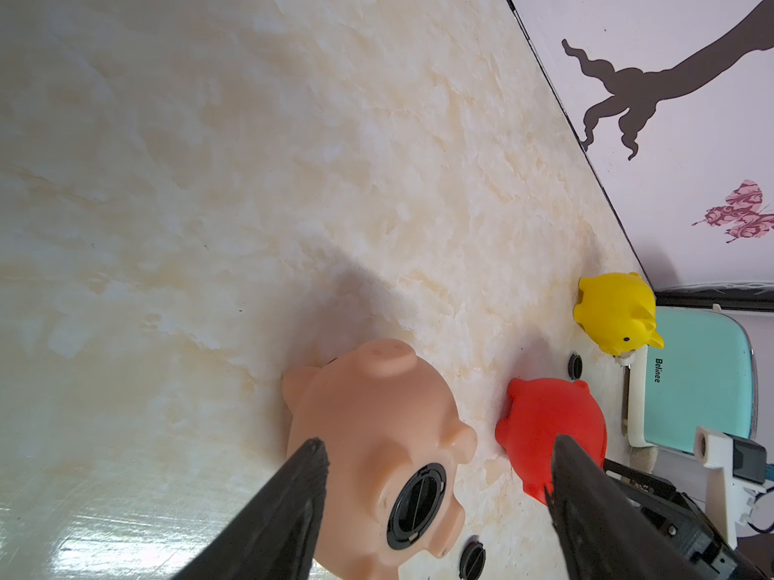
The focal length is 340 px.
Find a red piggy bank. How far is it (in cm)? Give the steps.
Position in the image: (556, 408)
Edge pixels: (507, 452), (597, 404)
Size in pixels = sqrt((597 - 507)**2 + (452 - 404)**2) = 102 px
Actual size ~ 10.8 cm
Distance from the camera = focal length * actual size / size in pixels = 340 * 10.8 / 102 = 36.0 cm
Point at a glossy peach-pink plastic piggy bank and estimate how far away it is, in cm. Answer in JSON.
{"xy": [376, 403], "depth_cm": 17.4}
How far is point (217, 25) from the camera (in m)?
0.205
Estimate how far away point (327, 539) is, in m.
0.166
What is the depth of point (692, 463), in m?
0.662
